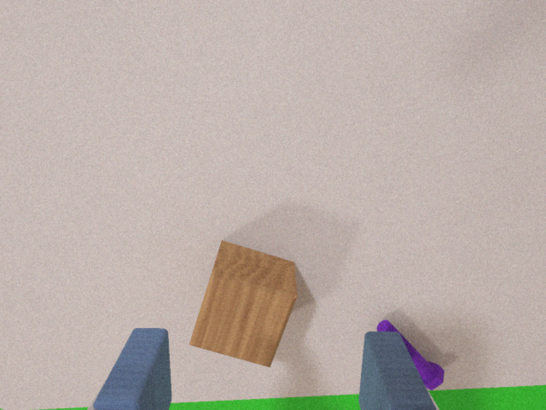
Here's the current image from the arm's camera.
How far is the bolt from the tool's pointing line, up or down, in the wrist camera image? down: 0.078 m
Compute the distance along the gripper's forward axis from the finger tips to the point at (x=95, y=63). 0.113 m
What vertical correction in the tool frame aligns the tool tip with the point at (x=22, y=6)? up: 0.092 m
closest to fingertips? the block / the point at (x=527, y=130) the block
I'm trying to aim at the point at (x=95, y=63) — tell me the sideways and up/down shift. left: 0.075 m, up: 0.069 m
